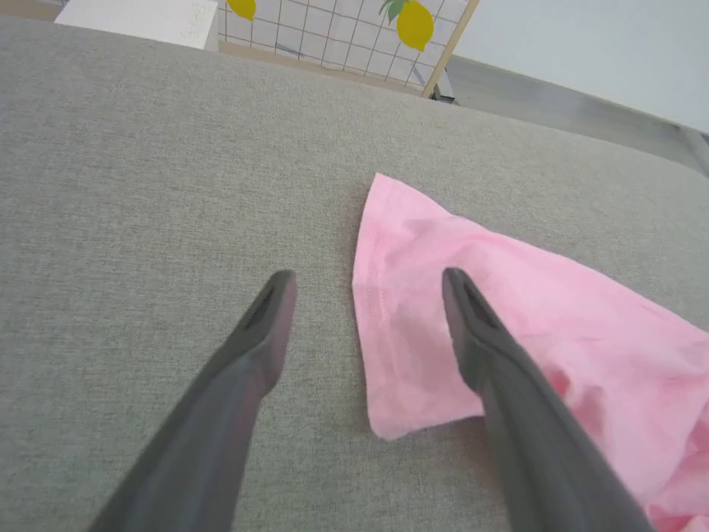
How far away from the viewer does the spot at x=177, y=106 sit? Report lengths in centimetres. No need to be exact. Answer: 22 cm
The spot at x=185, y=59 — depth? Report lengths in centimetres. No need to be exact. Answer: 25 cm
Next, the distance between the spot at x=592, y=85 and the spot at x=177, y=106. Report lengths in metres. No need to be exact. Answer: 1.12 m
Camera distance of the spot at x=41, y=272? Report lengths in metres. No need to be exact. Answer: 0.16 m
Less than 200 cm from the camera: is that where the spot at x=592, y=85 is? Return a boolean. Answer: true
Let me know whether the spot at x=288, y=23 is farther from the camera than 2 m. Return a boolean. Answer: false
